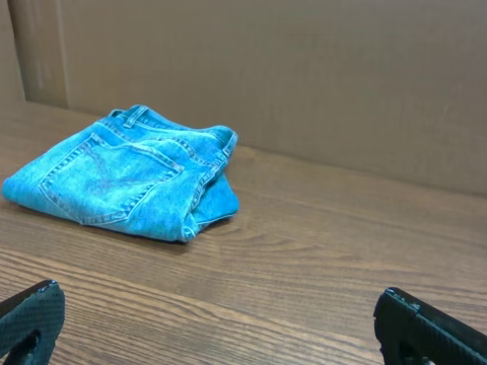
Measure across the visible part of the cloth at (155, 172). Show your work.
Physical span ~ 23.0 cm
Opposite edges: (47, 151), (231, 188)
Span in pixels = sqrt((231 - 47)**2 + (188 - 151)**2) = 188 px
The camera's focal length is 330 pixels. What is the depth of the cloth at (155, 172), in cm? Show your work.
Depth = focal length * physical span / span in pixels = 330 * 23.0 / 188 = 40.4 cm
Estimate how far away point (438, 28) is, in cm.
46.1
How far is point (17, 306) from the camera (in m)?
0.07
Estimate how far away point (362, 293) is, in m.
0.34
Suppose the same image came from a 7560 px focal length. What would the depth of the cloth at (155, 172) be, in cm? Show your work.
Depth = focal length * physical span / span in pixels = 7560 * 23.0 / 188 = 924.9 cm
